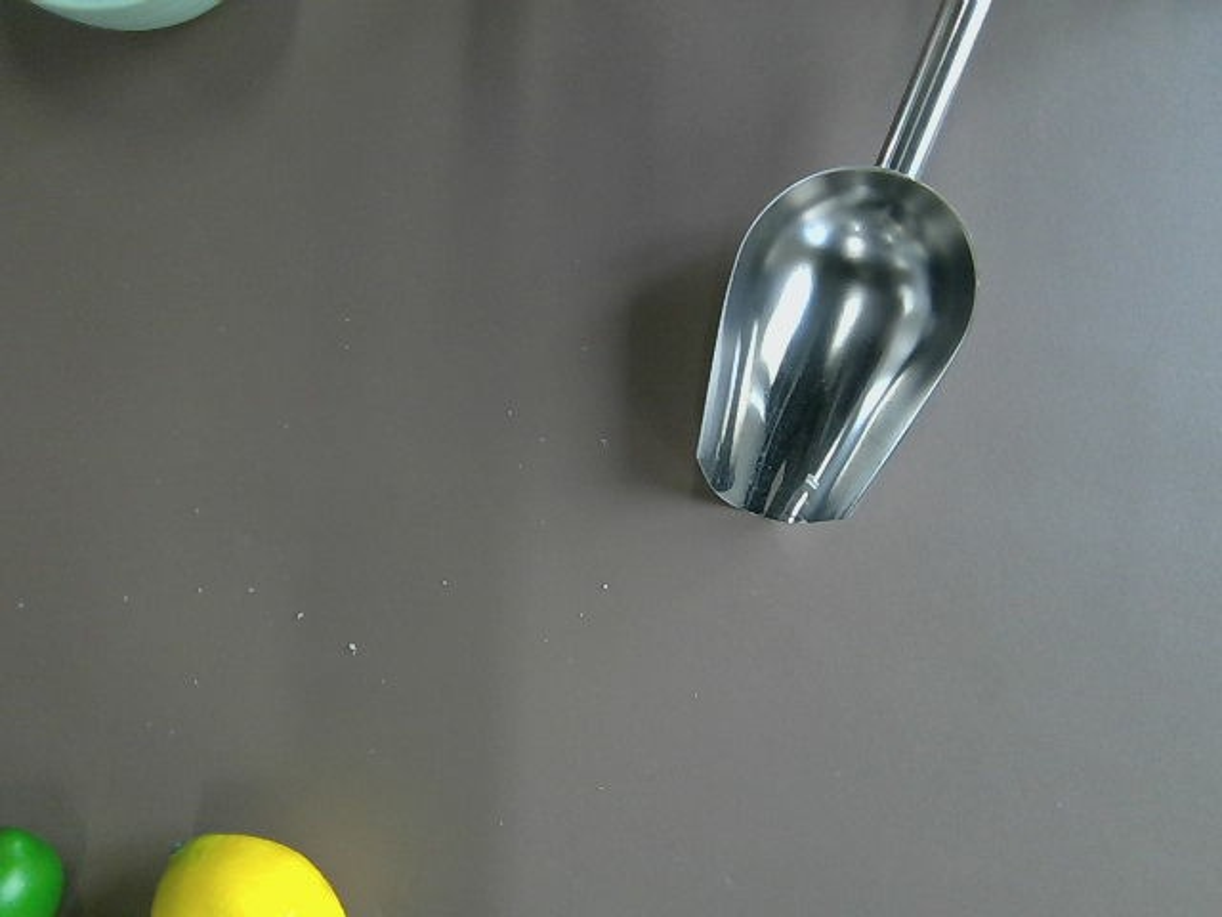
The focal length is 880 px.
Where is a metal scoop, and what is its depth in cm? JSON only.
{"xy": [846, 310], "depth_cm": 37.5}
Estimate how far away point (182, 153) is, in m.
0.393
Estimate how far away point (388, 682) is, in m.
0.385
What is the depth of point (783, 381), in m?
0.376
